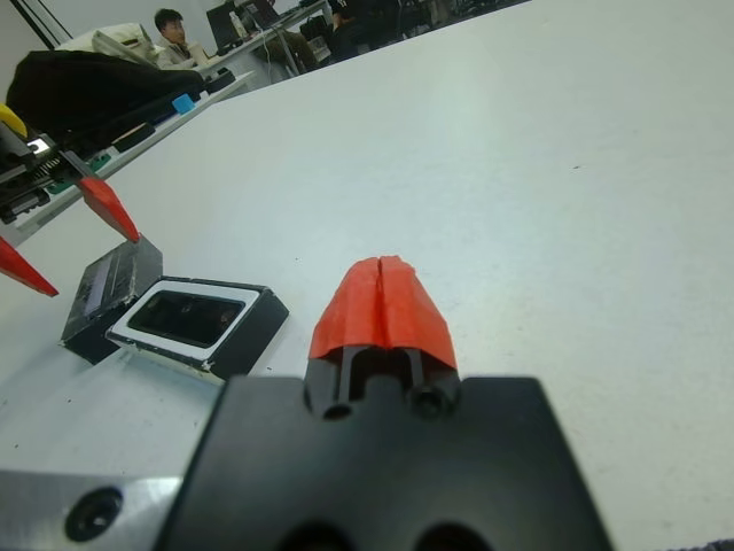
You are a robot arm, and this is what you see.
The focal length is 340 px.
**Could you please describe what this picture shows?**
A robot gripper with red-covered fingertips is held over a white table, with two dark box-like objects and another red-tipped gripper to the left and an office-like room in the background.

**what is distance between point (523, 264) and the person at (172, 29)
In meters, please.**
2.976

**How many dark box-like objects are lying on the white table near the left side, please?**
There are two dark box-like objects.

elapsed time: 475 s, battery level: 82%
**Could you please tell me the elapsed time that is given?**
The elapsed time is 475 s.

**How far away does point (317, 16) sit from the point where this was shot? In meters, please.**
2.622

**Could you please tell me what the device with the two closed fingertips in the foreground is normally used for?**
Gripping and picking up objects

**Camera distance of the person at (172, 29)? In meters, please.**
2.156

